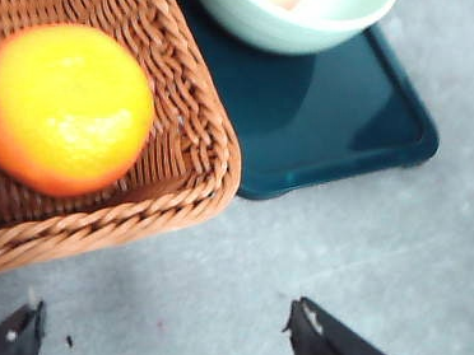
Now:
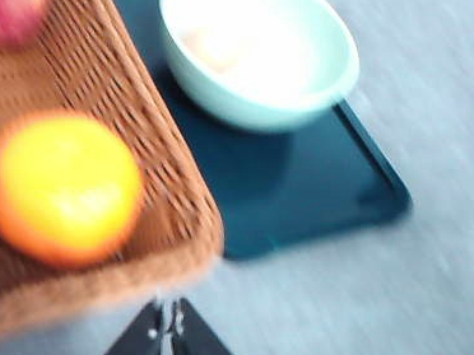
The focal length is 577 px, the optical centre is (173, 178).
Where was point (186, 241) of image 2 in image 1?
[200, 175]
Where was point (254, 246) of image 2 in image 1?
[268, 180]
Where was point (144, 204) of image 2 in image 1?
[154, 130]
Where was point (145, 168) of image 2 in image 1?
[157, 90]
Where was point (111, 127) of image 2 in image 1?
[119, 40]
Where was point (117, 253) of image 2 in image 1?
[122, 184]
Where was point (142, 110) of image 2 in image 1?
[156, 22]
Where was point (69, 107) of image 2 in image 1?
[71, 13]
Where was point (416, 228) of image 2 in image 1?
[440, 169]
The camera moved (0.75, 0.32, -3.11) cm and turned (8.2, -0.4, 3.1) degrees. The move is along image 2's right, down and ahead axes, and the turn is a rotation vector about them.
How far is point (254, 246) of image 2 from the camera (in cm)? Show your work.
In image 1: (268, 180)
Lens distortion: small
Without the rotation = (268, 180) rotated by (-8.2, 0.4, -3.1) degrees = (275, 258)
Disparity in x = 275 - 254 = 21 px
Pixels from centre = 275 - 173 = 102 px
Depth = (focal length * move right - pixels from centre * move ahead) / disparity = (577 * 0.75 - 102 * (-3.11)) / 21 = (432.75 - (-317.22)) / 21 = 749.97 / 21 = 35.7 cm
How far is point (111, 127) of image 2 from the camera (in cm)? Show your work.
In image 1: (119, 40)
Lens distortion: small
Without the rotation = (119, 40) rotated by (-8.2, 0.4, -3.1) degrees = (119, 128)
Disparity in x = 119 - 111 = 8 px, too small to triangulate
Estimated depth: about 33.5 cm
